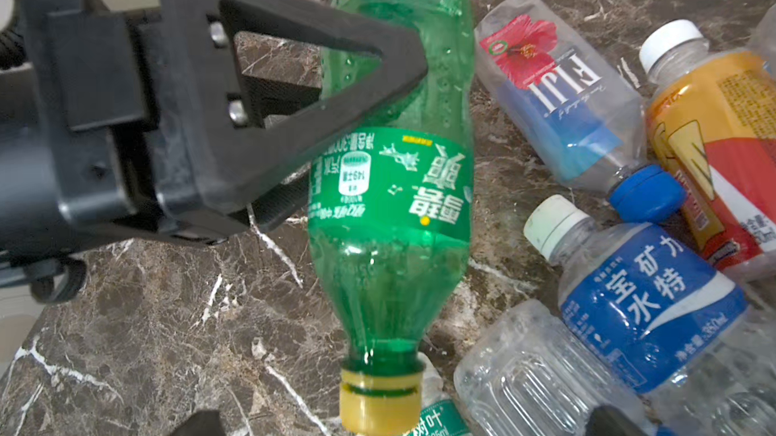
Considering only the image's vertical axis, the way the white cap at (670, 43) lies from the green bottle at (392, 203) is up.
Which way the blue cap at (647, 194) moves to reach the green label at (434, 435), left or right in the image: left.
For the blue cap at (647, 194) versus the white cap at (670, 43) in the camera frame, the vertical direction is down.
In the camera's frame, moving the green label at (434, 435) to where the green bottle at (392, 203) is takes 1.9 centimeters to the left, 10.7 centimeters up and 6.9 centimeters back.
